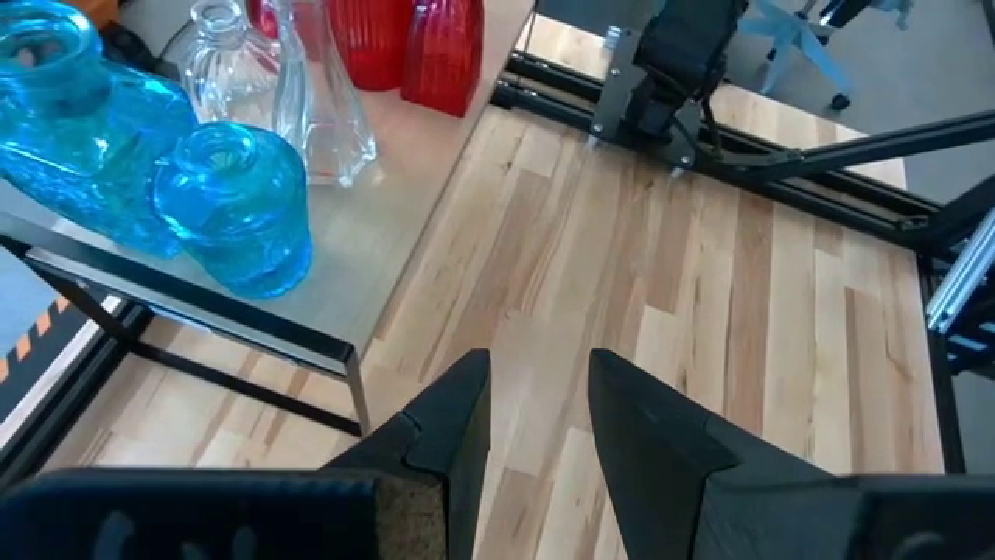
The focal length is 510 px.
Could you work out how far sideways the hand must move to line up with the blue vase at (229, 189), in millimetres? That's 134 millimetres to the left.
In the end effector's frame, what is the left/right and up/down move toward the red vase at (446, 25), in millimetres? It's 47 millimetres to the left and 103 millimetres up in the gripper's frame.
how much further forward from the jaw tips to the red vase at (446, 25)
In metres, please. About 0.274 metres, forward only.
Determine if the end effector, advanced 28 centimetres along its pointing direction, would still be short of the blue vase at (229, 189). No.
